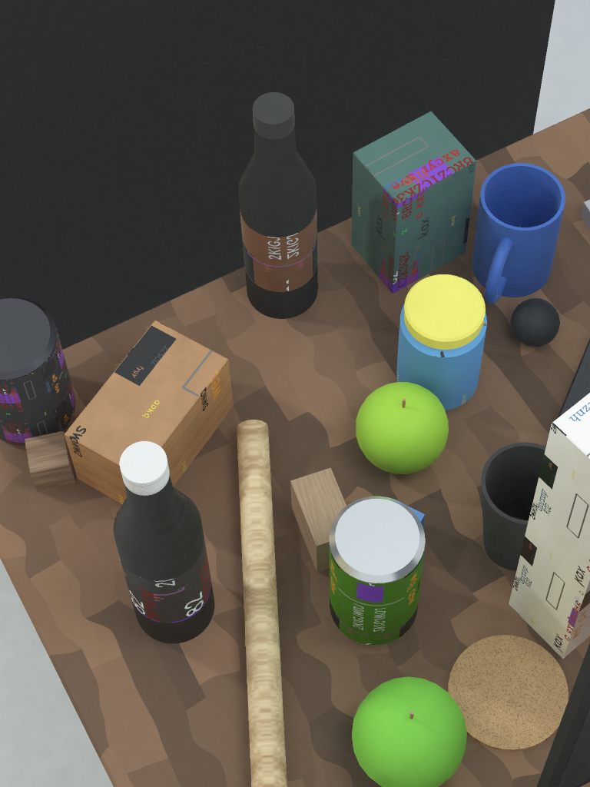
Q: Give an estimate of the distance between the point at (438, 399) and the ball at pixel (535, 322). Give it in meters. Number only.
A: 0.11
Q: I need to know: is the point at (522, 25) nearer the camera than the block at pixel (316, 512) is? Write 1 for yes and 0 for no.
A: 0
Q: What's the range from the camera to the point at (438, 754) (meters)? Number only.
A: 1.08
Q: How far is the bottle at pixel (278, 215) from me, looking through this camera (meters)? Number only.
A: 1.21
Q: Checking: how far is the jar at pixel (442, 338) from my camera right now (meters)? Number only.
A: 1.20
